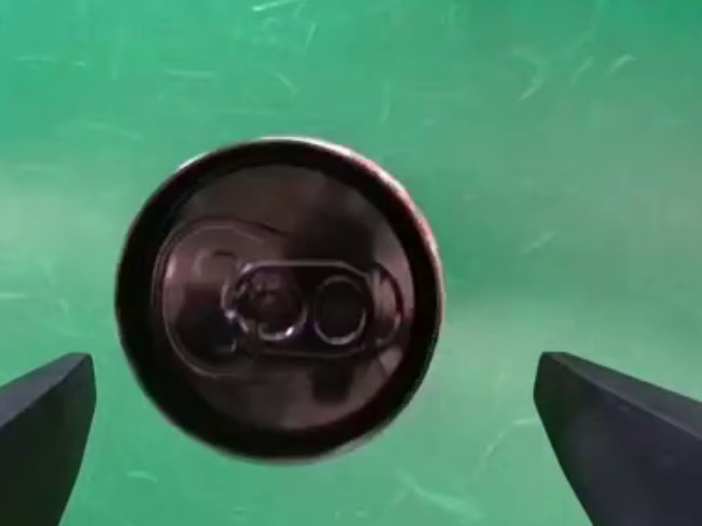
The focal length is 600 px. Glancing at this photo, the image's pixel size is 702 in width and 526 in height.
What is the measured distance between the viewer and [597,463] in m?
0.095

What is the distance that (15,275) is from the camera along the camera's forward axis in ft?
0.853

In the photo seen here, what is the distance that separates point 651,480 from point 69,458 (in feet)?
0.281

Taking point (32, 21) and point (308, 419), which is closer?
point (308, 419)

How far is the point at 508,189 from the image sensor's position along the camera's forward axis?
0.249 metres

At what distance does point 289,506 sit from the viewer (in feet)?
0.878

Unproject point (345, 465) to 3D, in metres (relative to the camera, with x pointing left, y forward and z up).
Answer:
(0.003, 0.264, -0.089)

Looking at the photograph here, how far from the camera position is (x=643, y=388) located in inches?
3.74

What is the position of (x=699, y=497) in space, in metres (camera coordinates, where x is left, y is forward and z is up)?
(-0.042, 0.078, -0.029)

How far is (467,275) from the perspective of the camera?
253 mm

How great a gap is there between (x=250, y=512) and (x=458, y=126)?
0.191 meters

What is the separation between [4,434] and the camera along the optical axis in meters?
0.071

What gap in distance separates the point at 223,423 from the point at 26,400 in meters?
0.034

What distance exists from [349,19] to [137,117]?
0.097 meters

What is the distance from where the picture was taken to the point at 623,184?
0.247 meters

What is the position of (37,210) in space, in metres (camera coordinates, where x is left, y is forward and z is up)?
(0.141, 0.257, 0.024)

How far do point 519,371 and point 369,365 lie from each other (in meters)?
0.169

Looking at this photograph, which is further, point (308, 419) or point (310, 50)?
point (310, 50)

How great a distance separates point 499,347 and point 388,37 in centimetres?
13.3

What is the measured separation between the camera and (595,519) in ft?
0.319
